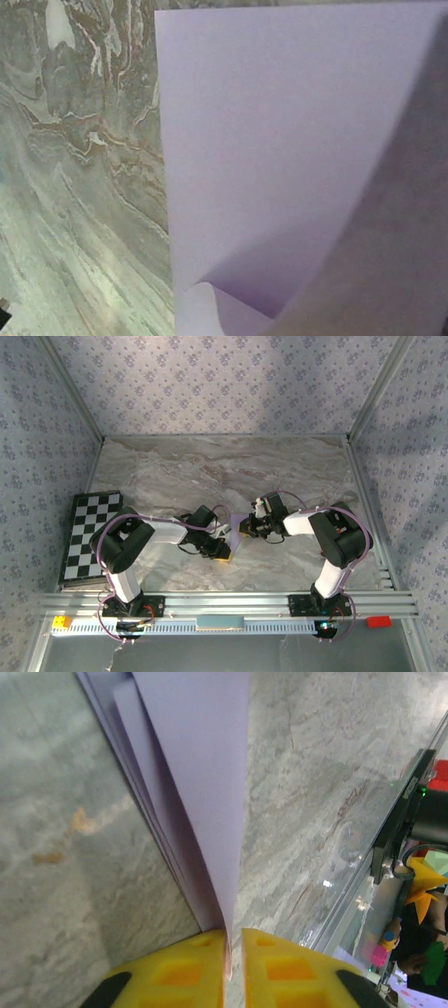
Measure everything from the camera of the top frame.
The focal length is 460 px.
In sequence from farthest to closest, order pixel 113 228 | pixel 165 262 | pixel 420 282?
pixel 113 228 > pixel 165 262 > pixel 420 282

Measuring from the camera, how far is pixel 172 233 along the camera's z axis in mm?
111

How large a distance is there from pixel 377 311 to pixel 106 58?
9.1 cm

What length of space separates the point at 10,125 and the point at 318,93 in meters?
0.178

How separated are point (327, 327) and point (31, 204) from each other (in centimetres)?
17.2

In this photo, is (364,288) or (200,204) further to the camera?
(200,204)

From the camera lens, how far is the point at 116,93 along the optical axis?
12.0cm

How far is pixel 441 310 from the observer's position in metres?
0.058

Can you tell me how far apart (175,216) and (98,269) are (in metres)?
0.064

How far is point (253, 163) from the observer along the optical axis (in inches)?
3.19

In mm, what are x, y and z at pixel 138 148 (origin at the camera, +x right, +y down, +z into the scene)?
(-21, -5, 117)

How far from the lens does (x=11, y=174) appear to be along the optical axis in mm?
226

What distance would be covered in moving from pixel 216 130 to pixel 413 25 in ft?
0.140

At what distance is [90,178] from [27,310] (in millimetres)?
163

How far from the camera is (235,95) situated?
0.269 feet

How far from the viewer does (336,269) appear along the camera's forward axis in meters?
0.068

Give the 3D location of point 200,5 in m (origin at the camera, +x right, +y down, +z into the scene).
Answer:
(-0.004, -0.030, 0.087)

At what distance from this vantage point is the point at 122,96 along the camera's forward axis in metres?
0.119

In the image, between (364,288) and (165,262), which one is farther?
(165,262)

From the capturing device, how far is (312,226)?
0.237 feet

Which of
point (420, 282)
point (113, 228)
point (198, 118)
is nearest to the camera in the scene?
point (420, 282)

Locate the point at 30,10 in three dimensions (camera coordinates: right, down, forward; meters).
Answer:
(-0.064, -0.052, 0.158)

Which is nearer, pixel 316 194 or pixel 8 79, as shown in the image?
pixel 316 194
